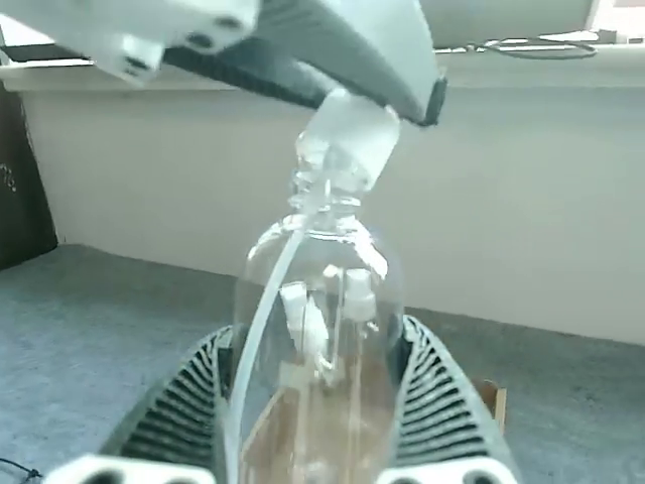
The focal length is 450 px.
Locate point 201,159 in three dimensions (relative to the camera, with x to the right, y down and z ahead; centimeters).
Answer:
(-17.2, -10.6, 58.3)

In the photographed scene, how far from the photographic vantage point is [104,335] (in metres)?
0.52

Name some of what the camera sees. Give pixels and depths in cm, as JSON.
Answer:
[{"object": "bottle", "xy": [333, 243], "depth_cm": 11.6}]

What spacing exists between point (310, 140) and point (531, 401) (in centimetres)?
36.0

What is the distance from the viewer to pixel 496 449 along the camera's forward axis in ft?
0.26

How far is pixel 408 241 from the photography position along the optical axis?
500 millimetres

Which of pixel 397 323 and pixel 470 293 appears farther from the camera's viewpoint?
pixel 470 293

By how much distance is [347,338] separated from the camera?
0.379 feet

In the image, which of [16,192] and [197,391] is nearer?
[197,391]

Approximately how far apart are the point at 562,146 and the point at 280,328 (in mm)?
387

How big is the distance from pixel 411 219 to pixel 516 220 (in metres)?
0.10

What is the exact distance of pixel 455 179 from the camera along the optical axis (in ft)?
1.51

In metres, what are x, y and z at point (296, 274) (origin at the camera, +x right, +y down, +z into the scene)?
(-0.010, 0.008, 0.116)

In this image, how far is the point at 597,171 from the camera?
1.344 ft

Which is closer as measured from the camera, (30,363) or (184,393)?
(184,393)

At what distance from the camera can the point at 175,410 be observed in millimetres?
90

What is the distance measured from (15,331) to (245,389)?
55.3 cm

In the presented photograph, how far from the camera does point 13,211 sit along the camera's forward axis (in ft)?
2.25
